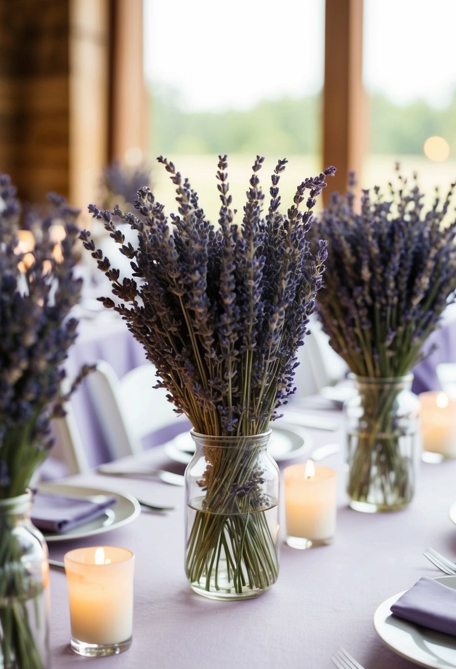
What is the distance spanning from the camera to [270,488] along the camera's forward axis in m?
0.96

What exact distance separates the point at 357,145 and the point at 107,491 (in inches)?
179

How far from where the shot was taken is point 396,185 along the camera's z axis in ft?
15.8

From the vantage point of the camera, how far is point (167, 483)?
139 cm

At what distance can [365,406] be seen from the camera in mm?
1307

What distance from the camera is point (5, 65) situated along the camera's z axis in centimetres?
619

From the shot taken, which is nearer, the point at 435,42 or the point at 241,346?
the point at 241,346

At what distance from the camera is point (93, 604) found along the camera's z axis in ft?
2.68

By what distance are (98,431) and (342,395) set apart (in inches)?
26.8

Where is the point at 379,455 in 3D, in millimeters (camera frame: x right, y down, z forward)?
(232, 185, 1292)

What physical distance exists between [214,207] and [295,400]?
3877 mm

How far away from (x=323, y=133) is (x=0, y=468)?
5.11 meters

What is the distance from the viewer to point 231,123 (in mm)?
6143

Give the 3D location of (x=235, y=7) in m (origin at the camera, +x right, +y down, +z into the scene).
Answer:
(0.06, -2.33, 5.99)

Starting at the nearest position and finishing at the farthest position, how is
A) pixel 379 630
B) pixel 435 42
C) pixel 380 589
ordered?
pixel 379 630 → pixel 380 589 → pixel 435 42

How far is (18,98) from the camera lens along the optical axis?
632cm

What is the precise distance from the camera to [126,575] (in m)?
0.84

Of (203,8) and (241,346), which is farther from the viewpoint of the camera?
(203,8)

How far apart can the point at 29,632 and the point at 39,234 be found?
1.08ft

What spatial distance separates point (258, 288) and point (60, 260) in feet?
0.92

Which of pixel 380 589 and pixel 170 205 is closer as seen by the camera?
pixel 380 589

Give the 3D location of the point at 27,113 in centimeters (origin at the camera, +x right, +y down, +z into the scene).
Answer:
(-151, -166, 631)

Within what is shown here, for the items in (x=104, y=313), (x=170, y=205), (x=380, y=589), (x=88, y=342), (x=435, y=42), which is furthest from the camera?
(x=170, y=205)
